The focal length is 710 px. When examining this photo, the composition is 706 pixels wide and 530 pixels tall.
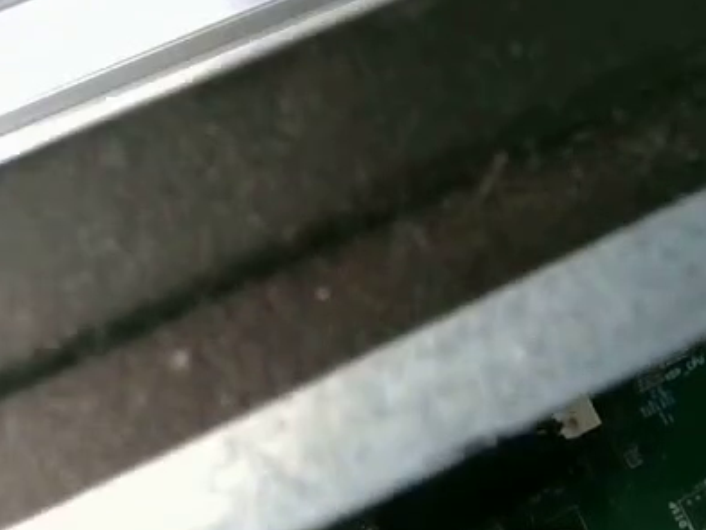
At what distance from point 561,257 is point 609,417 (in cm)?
16.1

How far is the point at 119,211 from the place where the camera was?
2.8cm

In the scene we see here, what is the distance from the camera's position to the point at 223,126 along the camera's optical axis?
0.093 feet

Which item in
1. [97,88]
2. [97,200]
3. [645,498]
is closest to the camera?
[97,200]

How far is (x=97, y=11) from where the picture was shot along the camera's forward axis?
0.215 m

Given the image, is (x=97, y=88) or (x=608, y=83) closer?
(x=608, y=83)

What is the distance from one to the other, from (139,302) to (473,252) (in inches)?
0.53

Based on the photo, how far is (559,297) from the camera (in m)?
0.029

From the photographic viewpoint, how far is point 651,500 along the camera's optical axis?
173mm

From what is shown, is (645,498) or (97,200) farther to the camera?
(645,498)

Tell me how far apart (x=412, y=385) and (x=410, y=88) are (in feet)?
0.040

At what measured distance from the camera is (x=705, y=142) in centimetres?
3.0

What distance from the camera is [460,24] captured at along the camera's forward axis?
1.16 inches

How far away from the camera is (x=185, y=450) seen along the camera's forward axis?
0.028 m

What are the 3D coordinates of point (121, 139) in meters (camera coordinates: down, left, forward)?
(-0.005, 0.009, 0.028)

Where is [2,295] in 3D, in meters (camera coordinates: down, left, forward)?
(0.001, 0.013, 0.027)

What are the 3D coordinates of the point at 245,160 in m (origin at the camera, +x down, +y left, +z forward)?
(-0.004, 0.004, 0.028)

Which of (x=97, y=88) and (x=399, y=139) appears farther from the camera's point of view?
(x=97, y=88)

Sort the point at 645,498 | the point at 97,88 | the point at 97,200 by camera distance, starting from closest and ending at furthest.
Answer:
the point at 97,200, the point at 645,498, the point at 97,88

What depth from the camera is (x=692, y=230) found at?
30 millimetres
